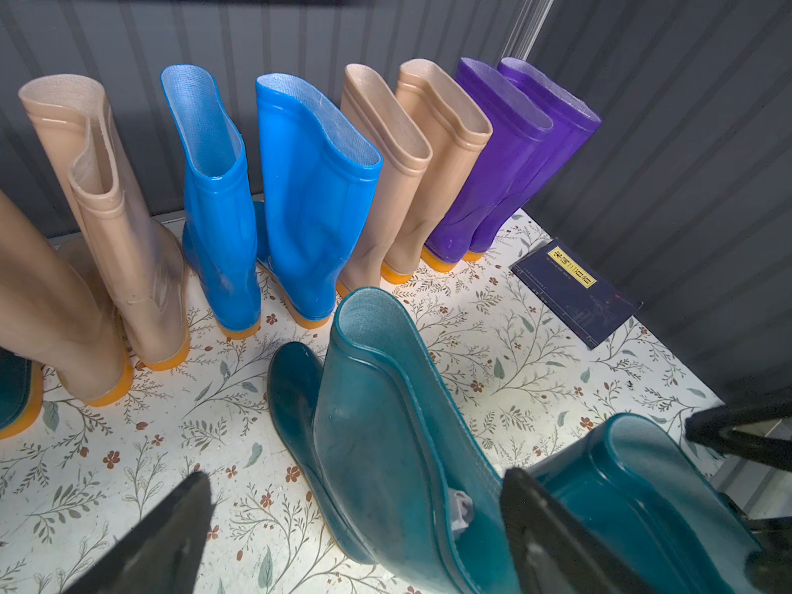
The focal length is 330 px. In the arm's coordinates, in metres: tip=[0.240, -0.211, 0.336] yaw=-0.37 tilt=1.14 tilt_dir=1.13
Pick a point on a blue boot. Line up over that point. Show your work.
Blue boot: pixel (220, 242)
Where the gripper would land: (305, 550)
Gap right in the picture: about -0.103 m
Gap up in the picture: about 0.202 m
Picture right, in the arm's axes = (cos(yaw), sin(yaw)) = (cos(-0.37), sin(-0.37)) = (0.932, -0.362)
Picture up, in the arm's axes = (-sin(yaw), cos(yaw)) = (0.362, 0.932)
Move = gap right * picture right + gap up * picture up = -0.103 * (0.932, -0.362) + 0.202 * (0.362, 0.932) = (-0.023, 0.226) m
Target = tip + move = (0.240, -0.211) + (-0.023, 0.226) = (0.217, 0.015) m
Distance to move = sqrt((-0.023)^2 + 0.226^2) = 0.227 m
Lined up already (within 0.02 m)? 0.227 >= 0.02, so no
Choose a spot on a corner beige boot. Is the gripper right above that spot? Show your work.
Corner beige boot: pixel (134, 248)
Where the gripper would land: (305, 550)
Gap right in the picture: about -0.158 m
Gap up in the picture: about 0.168 m
Picture right, in the arm's axes = (cos(yaw), sin(yaw)) = (cos(-0.37), sin(-0.37)) = (0.932, -0.362)
Picture up, in the arm's axes = (-sin(yaw), cos(yaw)) = (0.362, 0.932)
Move = gap right * picture right + gap up * picture up = -0.158 * (0.932, -0.362) + 0.168 * (0.362, 0.932) = (-0.086, 0.214) m
Target = tip + move = (0.240, -0.211) + (-0.086, 0.214) = (0.154, 0.003) m
Distance to move = sqrt((-0.086)^2 + 0.214^2) = 0.231 m
Lined up (within 0.02 m)? 0.231 >= 0.02, so no
